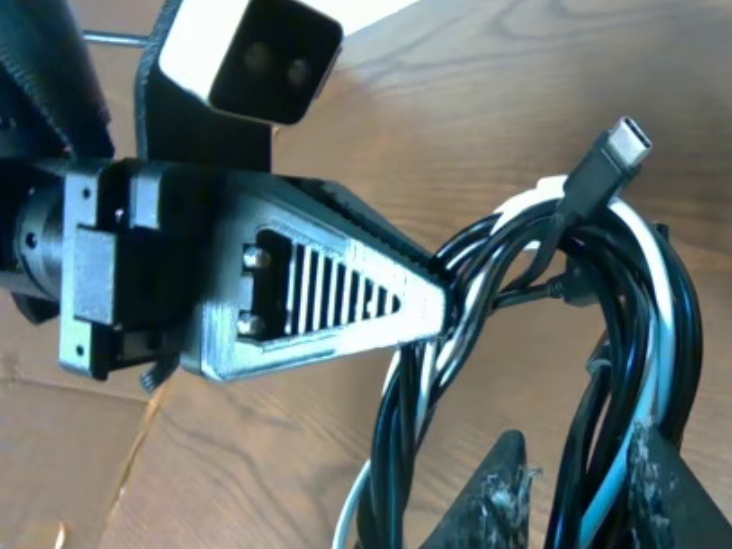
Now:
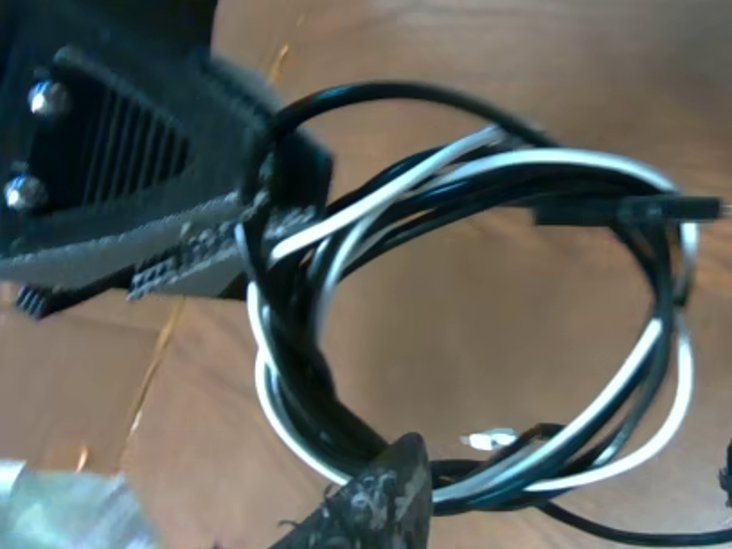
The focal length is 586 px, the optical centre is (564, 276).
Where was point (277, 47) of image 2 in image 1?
hidden
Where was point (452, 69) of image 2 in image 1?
[429, 114]
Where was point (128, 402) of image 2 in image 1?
[113, 476]
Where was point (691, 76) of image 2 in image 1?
[643, 81]
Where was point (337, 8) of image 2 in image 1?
[327, 81]
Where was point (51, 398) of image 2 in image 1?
[32, 474]
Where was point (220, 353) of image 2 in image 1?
[206, 413]
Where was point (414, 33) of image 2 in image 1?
[395, 90]
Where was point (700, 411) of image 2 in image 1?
hidden
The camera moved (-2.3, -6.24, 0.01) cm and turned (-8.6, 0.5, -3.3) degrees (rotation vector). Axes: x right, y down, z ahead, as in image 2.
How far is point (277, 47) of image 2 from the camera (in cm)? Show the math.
Match in image 1: hidden, so can't triangulate
Depth ≈ 88.8 cm
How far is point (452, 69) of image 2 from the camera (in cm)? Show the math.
Match in image 1: (429, 114)
Lens distortion: small
Corrected for the turn = (429, 114) rotated by (8.6, -0.5, 3.3) degrees = (429, 6)
Parallax in y = 6 − 69 = -63 px
Pixels from centre = 6 − 276 = -270 px
Depth = (focal length × move down − pixels from centre × move ahead) / parallax = (586 × (-6.24) − (-270) × 0.01) / (-63) = (-3656.64 − (-2.7)) / (-63) = -3653.94 / (-63) = 58.0 cm
